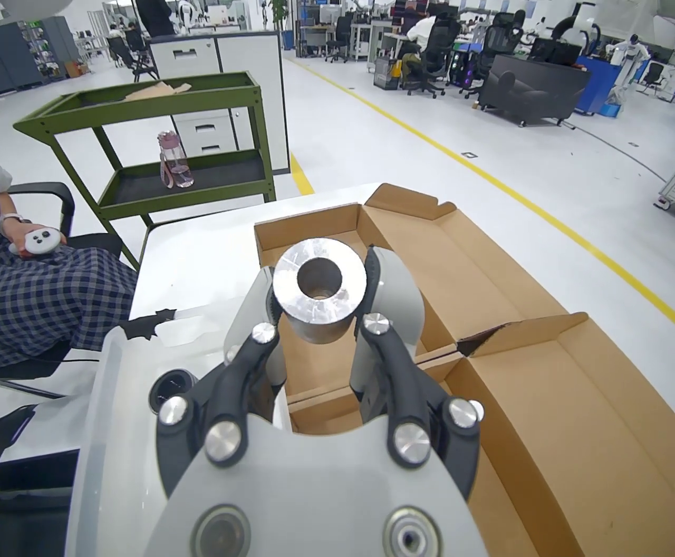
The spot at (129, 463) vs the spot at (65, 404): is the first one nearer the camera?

yep

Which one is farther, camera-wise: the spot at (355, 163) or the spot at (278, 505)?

I'd go with the spot at (355, 163).

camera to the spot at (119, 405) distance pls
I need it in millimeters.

Depth: 326 mm.

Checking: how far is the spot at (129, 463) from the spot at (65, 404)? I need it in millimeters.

That's roughly 482 mm.

